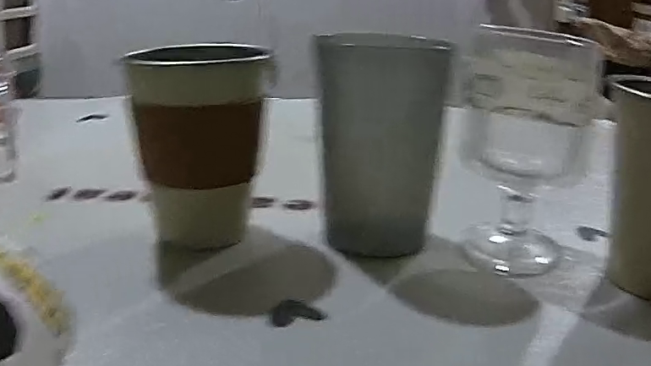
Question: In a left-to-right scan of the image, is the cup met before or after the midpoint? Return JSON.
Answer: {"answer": "before"}

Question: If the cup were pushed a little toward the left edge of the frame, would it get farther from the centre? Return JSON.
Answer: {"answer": "yes"}

